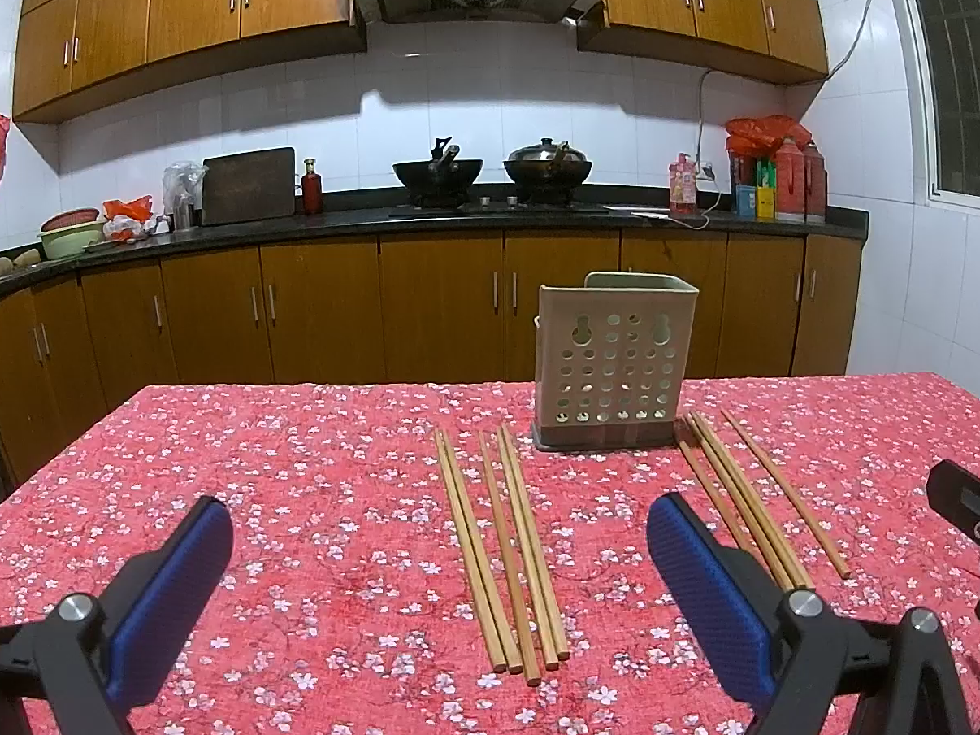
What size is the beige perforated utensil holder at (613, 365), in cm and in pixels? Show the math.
Real size ≈ 15.8 cm
Edges: (612, 449), (618, 271)
Size in the image = √((618 - 612)² + (449 - 271)²) = 178 px
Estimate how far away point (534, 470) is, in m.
0.39
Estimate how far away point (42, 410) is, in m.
1.24
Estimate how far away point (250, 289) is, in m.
1.49
